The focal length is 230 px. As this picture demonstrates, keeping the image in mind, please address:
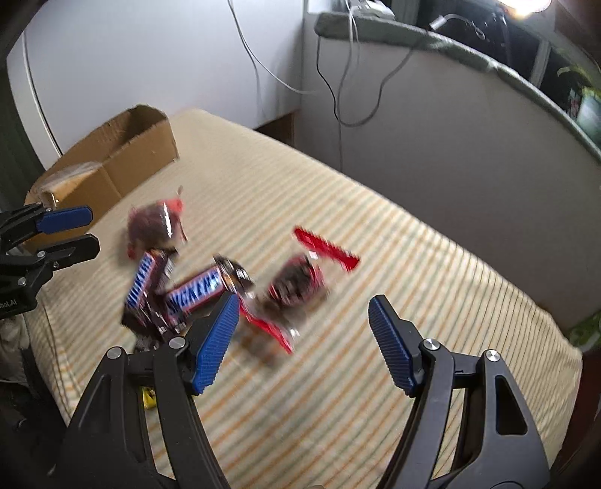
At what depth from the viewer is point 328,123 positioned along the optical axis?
590 millimetres

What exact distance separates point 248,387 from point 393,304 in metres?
0.123

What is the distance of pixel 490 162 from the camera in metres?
0.349

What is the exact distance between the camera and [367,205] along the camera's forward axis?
22.3 cm

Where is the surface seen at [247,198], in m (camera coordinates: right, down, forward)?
(-0.055, -0.039, 0.225)

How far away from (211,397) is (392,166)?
0.592m

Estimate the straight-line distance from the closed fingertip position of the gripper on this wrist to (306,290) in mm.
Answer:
15

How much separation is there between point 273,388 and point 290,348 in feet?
0.102

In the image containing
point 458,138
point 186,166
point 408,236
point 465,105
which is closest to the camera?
point 408,236

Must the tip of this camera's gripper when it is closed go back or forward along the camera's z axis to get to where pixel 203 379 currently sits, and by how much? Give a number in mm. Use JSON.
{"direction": "back", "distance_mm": 67}

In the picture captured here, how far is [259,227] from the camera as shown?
205 millimetres

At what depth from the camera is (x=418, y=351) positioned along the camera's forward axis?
0.063 metres

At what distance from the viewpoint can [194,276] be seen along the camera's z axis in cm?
15.4

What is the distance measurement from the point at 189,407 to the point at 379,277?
0.165 meters

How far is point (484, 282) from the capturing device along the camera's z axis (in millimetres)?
169

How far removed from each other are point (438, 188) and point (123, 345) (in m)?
0.629

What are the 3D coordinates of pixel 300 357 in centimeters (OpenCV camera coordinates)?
(-0.1, 8.1, 14.2)

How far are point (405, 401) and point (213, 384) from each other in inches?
5.26

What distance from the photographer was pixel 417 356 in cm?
6.2

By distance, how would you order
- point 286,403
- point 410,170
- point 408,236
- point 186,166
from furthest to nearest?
point 410,170
point 186,166
point 408,236
point 286,403

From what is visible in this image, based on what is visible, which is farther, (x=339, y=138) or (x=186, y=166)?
(x=339, y=138)

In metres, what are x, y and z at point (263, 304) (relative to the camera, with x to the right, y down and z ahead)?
(-0.026, 0.044, 0.147)

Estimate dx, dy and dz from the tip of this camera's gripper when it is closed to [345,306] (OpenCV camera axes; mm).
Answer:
(30, 14, 35)

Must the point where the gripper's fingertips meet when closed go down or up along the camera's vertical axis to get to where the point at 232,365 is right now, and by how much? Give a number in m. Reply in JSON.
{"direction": "down", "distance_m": 0.051}

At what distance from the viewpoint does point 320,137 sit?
0.642 metres
